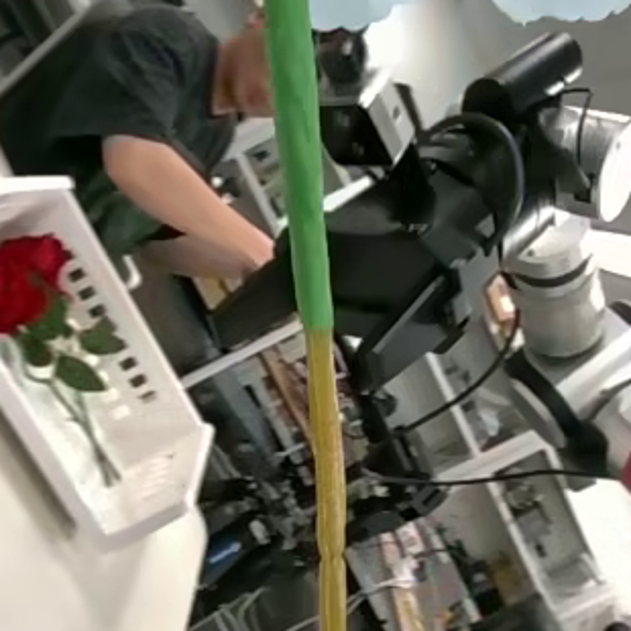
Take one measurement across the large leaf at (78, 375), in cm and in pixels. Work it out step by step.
Actual span ≈ 5.9 cm
Edge pixels: (55, 363), (104, 388)
Span in the image = √((104 − 55)² + (388 − 363)²) = 55 px
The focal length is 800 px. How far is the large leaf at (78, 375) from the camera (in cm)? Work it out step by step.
Distance = focal length × actual span ÷ span in the image = 800 × 5.9 ÷ 55 = 85.8 cm
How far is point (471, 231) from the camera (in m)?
0.404
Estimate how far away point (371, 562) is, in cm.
335.7
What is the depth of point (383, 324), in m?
0.385
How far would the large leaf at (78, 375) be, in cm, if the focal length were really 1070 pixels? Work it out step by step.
Distance = focal length × actual span ÷ span in the image = 1070 × 5.9 ÷ 55 = 114.8 cm
